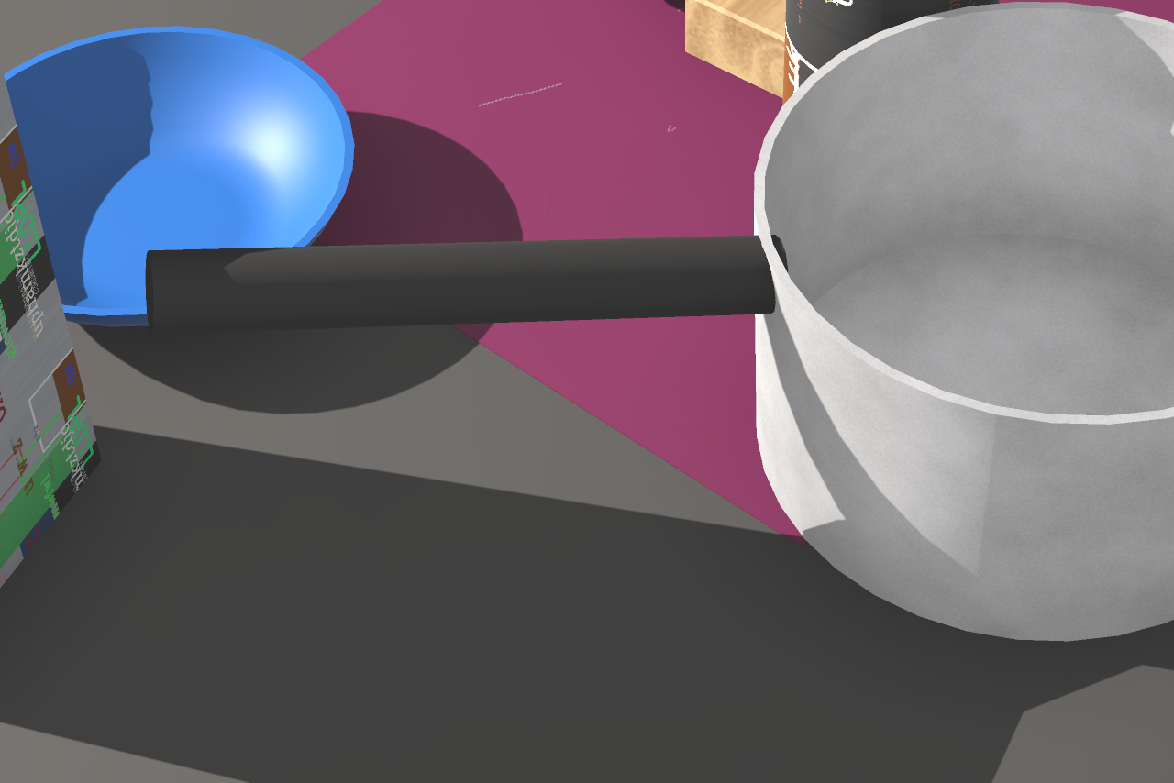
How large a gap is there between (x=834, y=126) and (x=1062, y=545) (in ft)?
0.50

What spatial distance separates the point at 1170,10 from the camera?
0.93 metres

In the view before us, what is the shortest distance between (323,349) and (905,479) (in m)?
0.21

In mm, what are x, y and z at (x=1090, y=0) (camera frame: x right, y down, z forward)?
(179, -139, 930)

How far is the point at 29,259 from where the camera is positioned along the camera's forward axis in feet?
2.37

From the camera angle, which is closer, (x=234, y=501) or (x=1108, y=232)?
(x=234, y=501)

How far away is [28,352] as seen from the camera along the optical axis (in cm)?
73.7

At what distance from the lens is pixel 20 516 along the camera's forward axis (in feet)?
2.50

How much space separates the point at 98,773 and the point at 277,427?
0.13m

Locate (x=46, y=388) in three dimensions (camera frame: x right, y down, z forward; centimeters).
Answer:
(-15.6, -0.1, 75.2)

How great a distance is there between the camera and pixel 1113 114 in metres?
0.80

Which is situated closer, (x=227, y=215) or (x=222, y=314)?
(x=222, y=314)

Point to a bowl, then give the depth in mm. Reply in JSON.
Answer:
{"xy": [172, 155], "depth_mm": 883}

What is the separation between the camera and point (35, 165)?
871 mm

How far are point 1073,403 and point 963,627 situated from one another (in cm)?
9.2

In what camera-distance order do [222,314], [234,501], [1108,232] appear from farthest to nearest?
[1108,232] → [234,501] → [222,314]

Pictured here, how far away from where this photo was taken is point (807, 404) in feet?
2.37

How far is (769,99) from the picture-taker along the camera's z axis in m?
0.90
